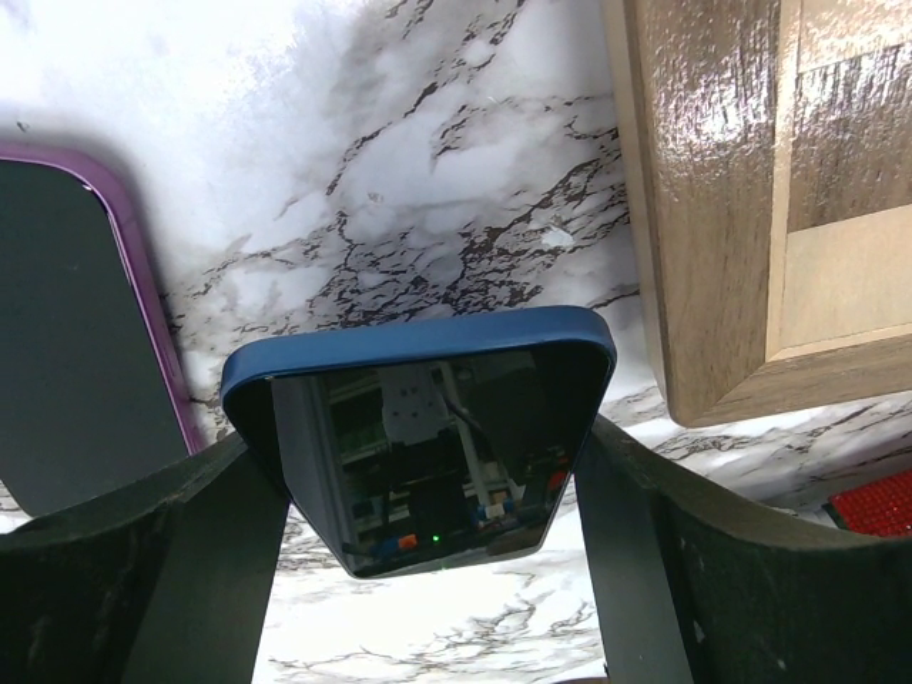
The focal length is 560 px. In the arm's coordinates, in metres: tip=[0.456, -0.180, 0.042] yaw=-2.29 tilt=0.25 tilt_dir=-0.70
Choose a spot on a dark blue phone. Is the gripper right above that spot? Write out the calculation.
Dark blue phone: at (423, 435)
Where the gripper would land: (435, 419)
Gap right in the picture: about -0.001 m
Gap up in the picture: about 0.021 m (measured in the arm's xy plane; from this camera angle, the point appears below the landing spot)
Picture right, in the arm's axes = (cos(yaw), sin(yaw)) = (cos(-2.29), sin(-2.29)) = (-0.659, -0.752)
Picture up, in the arm's axes = (-sin(yaw), cos(yaw)) = (0.752, -0.659)
Move = gap right * picture right + gap up * picture up = -0.001 * (-0.659, -0.752) + 0.021 * (0.752, -0.659) = (0.016, -0.013) m
New position = tip + move = (0.456, -0.180) + (0.016, -0.013) = (0.472, -0.193) m
Length of the move = sqrt(0.016^2 + (-0.013)^2) = 0.021 m
Lined up (within 0.02 m)? 0.021 >= 0.02, so no
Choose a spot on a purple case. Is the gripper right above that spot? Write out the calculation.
Purple case: at (71, 358)
Where the gripper would land: (435, 419)
Gap right in the picture: about -0.101 m
Gap up in the picture: about 0.011 m
Picture right, in the arm's axes = (cos(yaw), sin(yaw)) = (cos(-2.29), sin(-2.29)) = (-0.659, -0.752)
Picture up, in the arm's axes = (-sin(yaw), cos(yaw)) = (0.752, -0.659)
Move = gap right * picture right + gap up * picture up = -0.101 * (-0.659, -0.752) + 0.011 * (0.752, -0.659) = (0.075, 0.069) m
New position = tip + move = (0.456, -0.180) + (0.075, 0.069) = (0.531, -0.111) m
Length of the move = sqrt(0.075^2 + 0.069^2) = 0.102 m
Lined up (within 0.02 m)? 0.102 >= 0.02, so no
